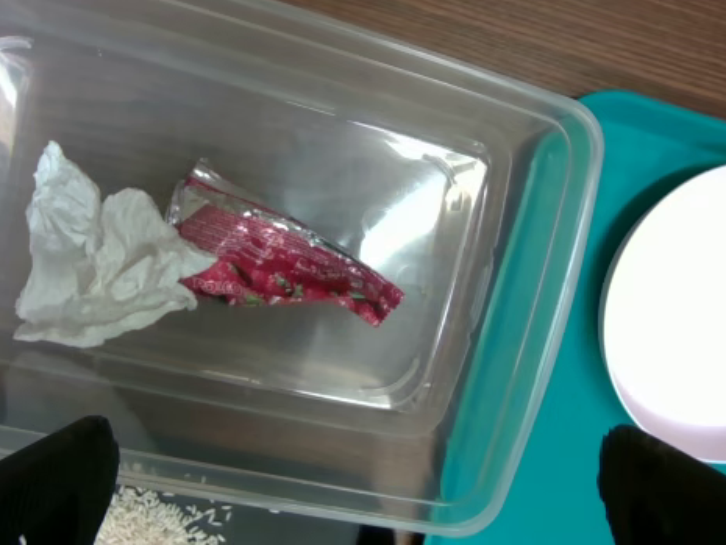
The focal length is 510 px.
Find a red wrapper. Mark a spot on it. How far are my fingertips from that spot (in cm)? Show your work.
Where the fingertips would meet: at (355, 445), depth ≈ 9.5 cm
Red wrapper: at (281, 266), depth ≈ 25.9 cm
Ahead = object depth − fingertip depth = 25.9 − 9.5 = 16.4 cm
Right of the fingertips ≈ -3.9 cm
Down from the fingertips ≈ -3.3 cm
Distance = √(ahead² + right² + down²) = √(16.4² + (-3.9)² + (-3.3)²) = 17.2 cm
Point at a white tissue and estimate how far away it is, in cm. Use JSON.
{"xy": [114, 258], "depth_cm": 23.8}
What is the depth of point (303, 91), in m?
0.280
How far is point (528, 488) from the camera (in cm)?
32.6
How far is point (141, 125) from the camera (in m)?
0.275
